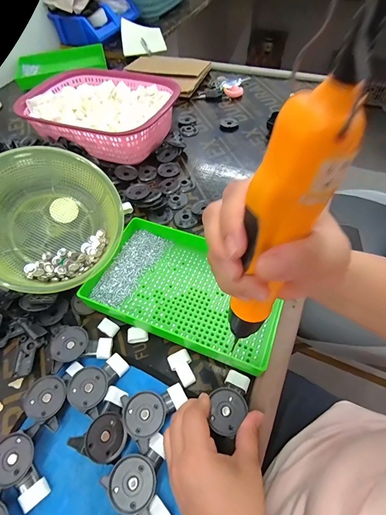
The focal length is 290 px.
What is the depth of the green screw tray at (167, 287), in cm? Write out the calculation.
Edges: (82, 284), (269, 362)
True span ≈ 27.3 cm
Span in the image = √((269 - 82)² + (362 - 284)²) = 203 px
Depth = focal length × true span / span in the image = 290 × 27.3 / 203 = 39.0 cm
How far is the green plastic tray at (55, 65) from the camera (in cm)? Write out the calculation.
Edges: (14, 77), (104, 52)
True span ≈ 26.7 cm
Span in the image = √((104 - 14)² + (77 - 52)²) = 93 px
Depth = focal length × true span / span in the image = 290 × 26.7 / 93 = 83.3 cm
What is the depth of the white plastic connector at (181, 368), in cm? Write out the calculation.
Edges: (175, 352), (191, 384)
True span ≈ 4.3 cm
Span in the image = √((191 - 175)² + (384 - 352)²) = 36 px
Depth = focal length × true span / span in the image = 290 × 4.3 / 36 = 34.6 cm
